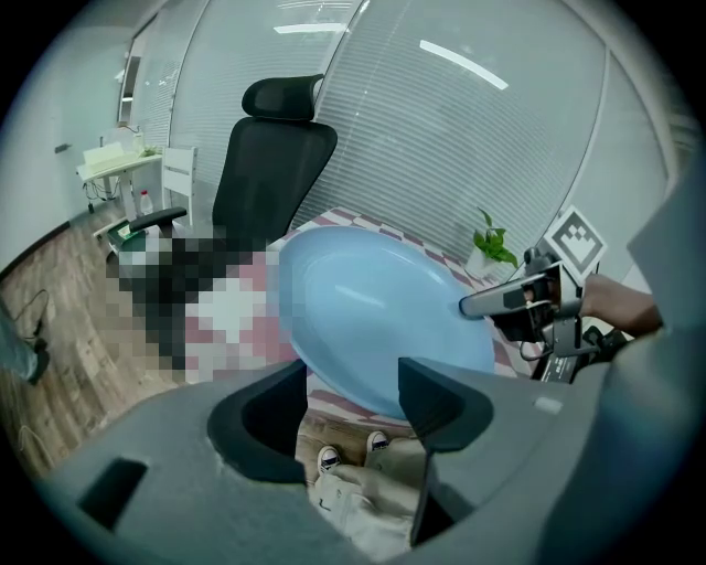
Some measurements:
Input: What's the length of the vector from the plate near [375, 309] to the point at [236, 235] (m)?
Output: Approximately 0.700 m
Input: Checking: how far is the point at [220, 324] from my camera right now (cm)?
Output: Approximately 15.1 cm
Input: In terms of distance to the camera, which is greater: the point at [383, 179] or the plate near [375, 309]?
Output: The point at [383, 179]
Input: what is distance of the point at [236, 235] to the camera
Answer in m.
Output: Approximately 0.600 m
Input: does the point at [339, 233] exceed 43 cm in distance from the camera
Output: No
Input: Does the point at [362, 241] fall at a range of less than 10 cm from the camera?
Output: No
